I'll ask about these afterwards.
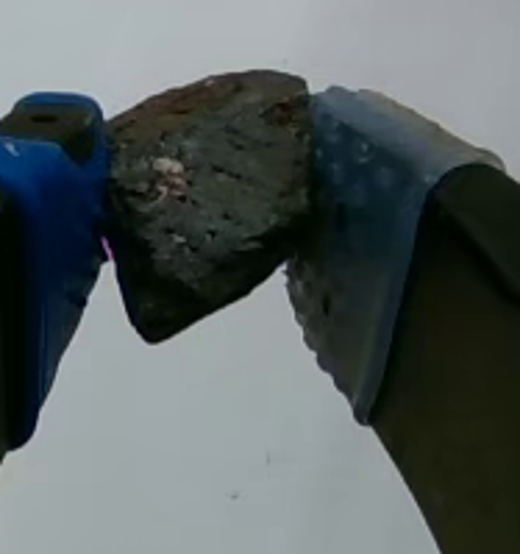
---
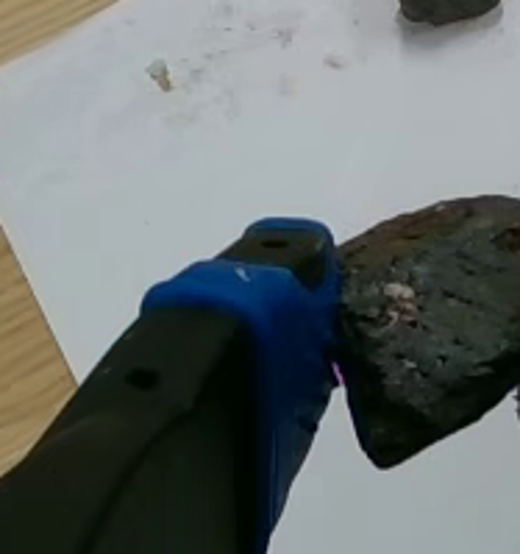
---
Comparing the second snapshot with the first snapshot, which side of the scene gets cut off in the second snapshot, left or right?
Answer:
right
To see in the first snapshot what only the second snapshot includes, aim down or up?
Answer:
up
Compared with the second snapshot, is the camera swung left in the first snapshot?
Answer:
no
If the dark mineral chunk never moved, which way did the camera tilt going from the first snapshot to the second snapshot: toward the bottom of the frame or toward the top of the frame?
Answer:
toward the top of the frame
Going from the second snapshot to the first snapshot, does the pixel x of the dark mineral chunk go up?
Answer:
no
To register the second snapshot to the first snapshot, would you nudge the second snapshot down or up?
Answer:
up
